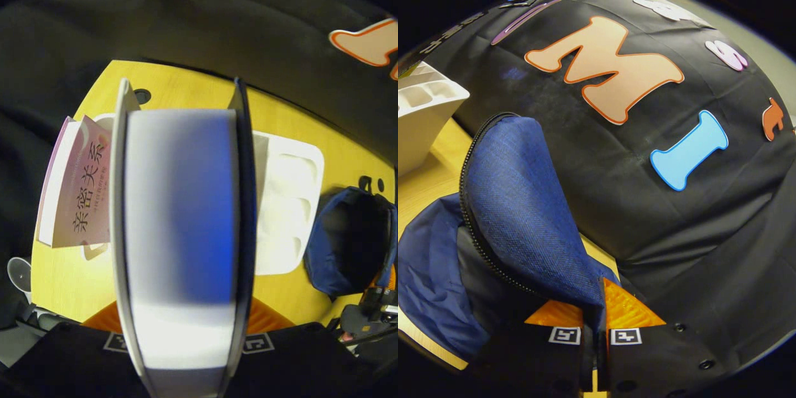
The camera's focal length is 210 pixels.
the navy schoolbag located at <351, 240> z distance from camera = 451 millimetres
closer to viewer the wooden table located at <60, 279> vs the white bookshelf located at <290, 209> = the white bookshelf
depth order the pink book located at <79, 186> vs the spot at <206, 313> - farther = the pink book located at <79, 186>
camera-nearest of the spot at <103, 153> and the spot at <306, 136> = the spot at <103, 153>
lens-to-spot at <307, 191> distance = 291 millimetres
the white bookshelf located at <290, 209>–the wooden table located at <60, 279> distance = 513 millimetres
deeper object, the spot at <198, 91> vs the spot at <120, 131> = the spot at <198, 91>
